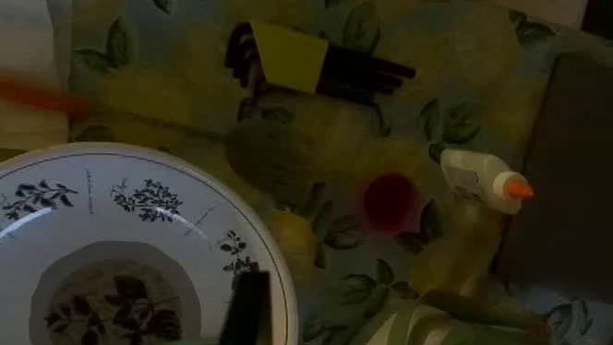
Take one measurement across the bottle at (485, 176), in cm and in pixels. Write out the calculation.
Actual size ≈ 4.5 cm
Endpoints: (476, 199), (495, 156)
Size in the image = √((495 − 476)² + (199 − 156)²) = 47 px
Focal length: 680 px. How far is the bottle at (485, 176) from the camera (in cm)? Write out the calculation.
Distance from the camera = focal length × actual size ÷ size in the image = 680 × 4.5 ÷ 47 = 65.1 cm
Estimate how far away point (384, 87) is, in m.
0.657
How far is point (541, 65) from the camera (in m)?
0.715
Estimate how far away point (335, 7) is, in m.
0.644
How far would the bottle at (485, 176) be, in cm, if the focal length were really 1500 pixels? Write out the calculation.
Distance from the camera = focal length × actual size ÷ size in the image = 1500 × 4.5 ÷ 47 = 143.6 cm
